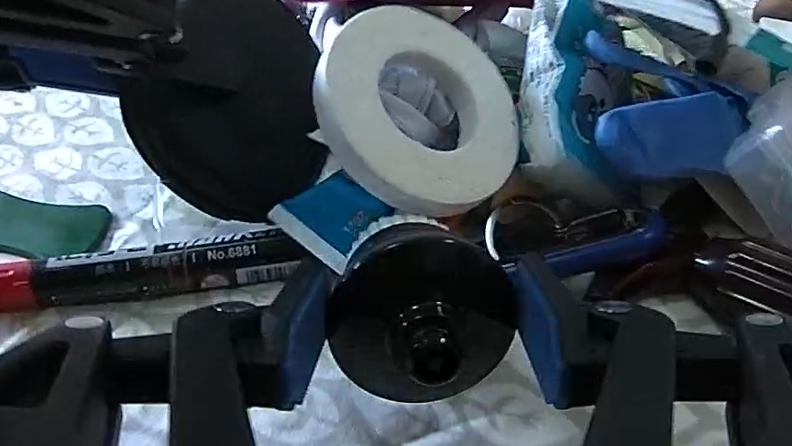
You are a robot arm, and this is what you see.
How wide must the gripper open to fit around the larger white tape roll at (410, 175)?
approximately 2.0 inches
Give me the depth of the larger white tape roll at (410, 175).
approximately 5.7 inches
